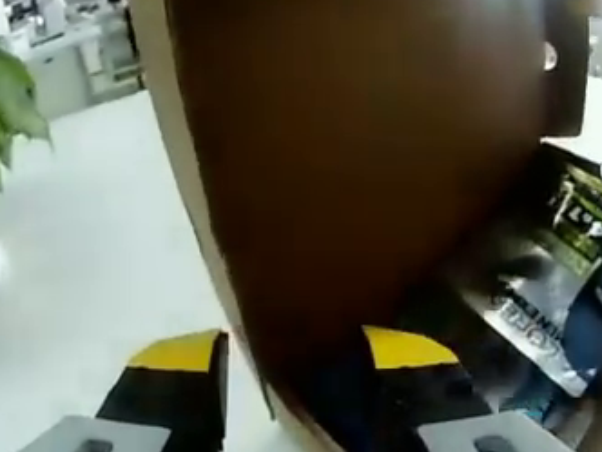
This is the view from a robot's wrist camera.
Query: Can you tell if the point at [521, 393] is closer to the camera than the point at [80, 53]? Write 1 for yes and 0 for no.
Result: 1
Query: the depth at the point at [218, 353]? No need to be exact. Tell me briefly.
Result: The point at [218, 353] sits about 4 inches away.
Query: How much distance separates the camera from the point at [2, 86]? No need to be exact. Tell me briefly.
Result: 11 inches.
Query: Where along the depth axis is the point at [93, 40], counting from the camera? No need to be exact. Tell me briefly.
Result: Somewhere near 94 inches.
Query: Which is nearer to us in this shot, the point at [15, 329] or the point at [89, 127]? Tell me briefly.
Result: It's the point at [15, 329].
